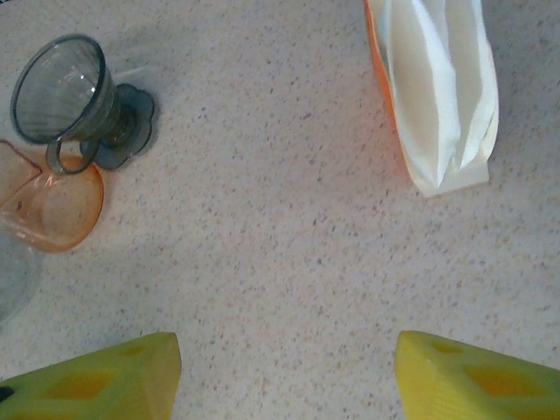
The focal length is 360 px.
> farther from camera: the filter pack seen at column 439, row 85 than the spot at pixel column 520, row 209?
No.
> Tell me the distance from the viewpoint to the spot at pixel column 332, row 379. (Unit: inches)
9.9 inches.
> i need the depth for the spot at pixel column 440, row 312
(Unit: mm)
242 millimeters.
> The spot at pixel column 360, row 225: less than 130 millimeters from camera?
No.
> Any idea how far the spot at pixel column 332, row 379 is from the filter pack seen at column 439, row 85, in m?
0.206 meters.
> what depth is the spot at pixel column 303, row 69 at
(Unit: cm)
32.9 centimeters.
